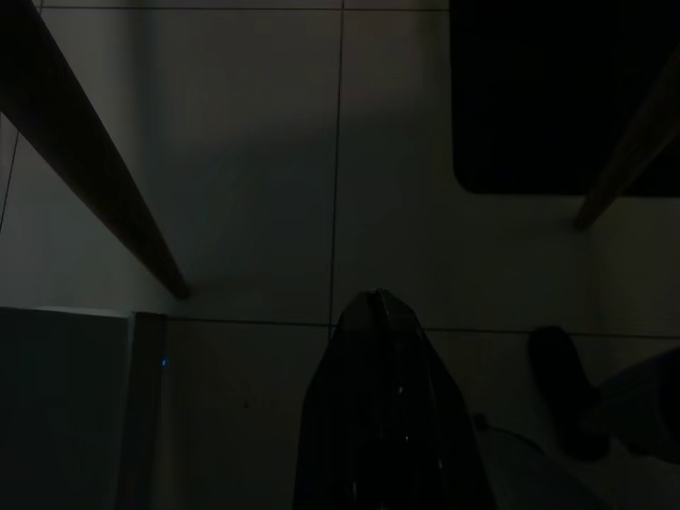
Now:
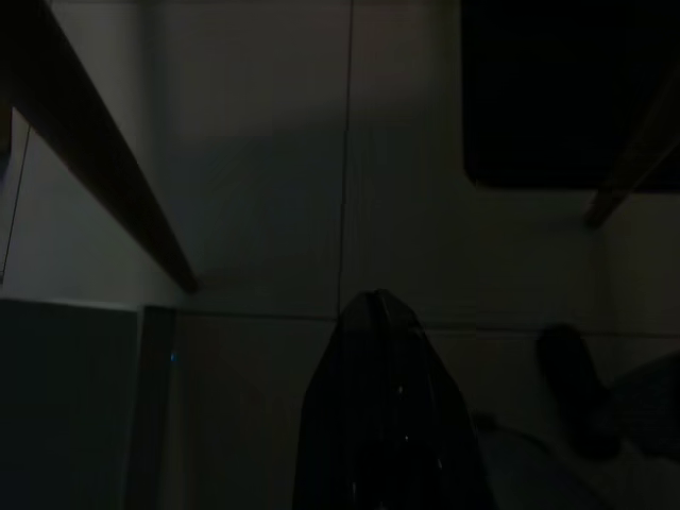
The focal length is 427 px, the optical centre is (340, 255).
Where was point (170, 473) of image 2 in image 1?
[163, 481]
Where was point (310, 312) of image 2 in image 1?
[303, 317]
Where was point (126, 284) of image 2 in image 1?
[117, 290]
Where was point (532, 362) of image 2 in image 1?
[523, 364]
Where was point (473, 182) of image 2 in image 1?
[463, 186]
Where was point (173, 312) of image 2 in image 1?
[165, 319]
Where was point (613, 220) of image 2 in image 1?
[600, 223]
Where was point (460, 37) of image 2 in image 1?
[449, 44]
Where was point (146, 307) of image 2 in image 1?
[136, 313]
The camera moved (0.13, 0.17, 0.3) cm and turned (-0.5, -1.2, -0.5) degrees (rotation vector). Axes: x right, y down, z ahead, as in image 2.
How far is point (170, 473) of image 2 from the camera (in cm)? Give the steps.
Same point in image 1: (163, 481)
Lens distortion: small
Without the rotation = (163, 481) rotated by (0.5, 1.2, 0.5) degrees = (172, 473)
Shift in x = 172 - 170 = 2 px, too small to triangulate
Depth by eye: about 63.3 cm
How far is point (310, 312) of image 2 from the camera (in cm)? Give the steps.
Same point in image 1: (303, 317)
Lens distortion: small
Without the rotation = (303, 317) rotated by (0.5, 1.2, 0.5) degrees = (312, 313)
Shift in x = 312 - 310 = 2 px, too small to triangulate
Depth by eye: about 66.6 cm
